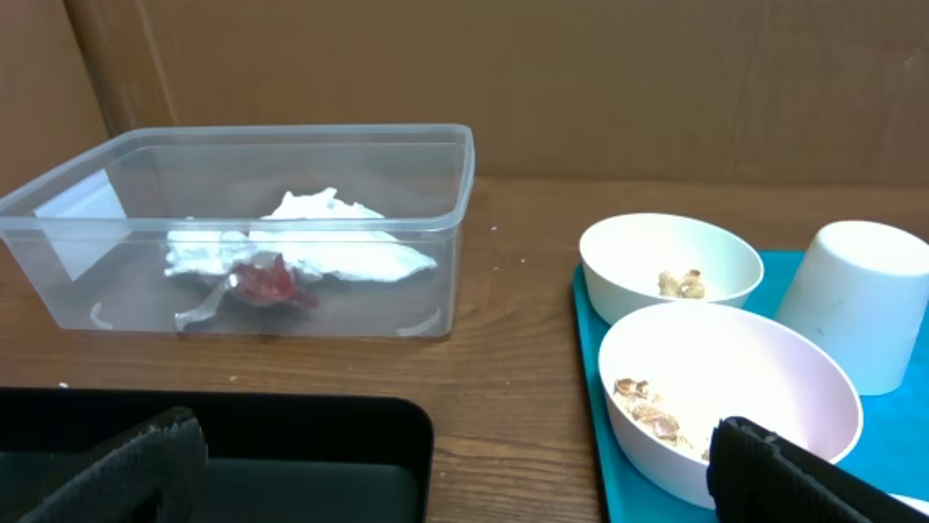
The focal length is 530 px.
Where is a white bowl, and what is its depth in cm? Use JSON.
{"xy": [641, 245], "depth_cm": 42.5}
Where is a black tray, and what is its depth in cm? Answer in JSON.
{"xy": [320, 459], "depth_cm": 28.3}
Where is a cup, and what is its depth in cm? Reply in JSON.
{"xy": [856, 299], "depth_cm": 29.6}
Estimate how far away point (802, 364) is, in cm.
27.9
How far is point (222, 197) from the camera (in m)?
0.504
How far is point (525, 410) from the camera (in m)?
0.316
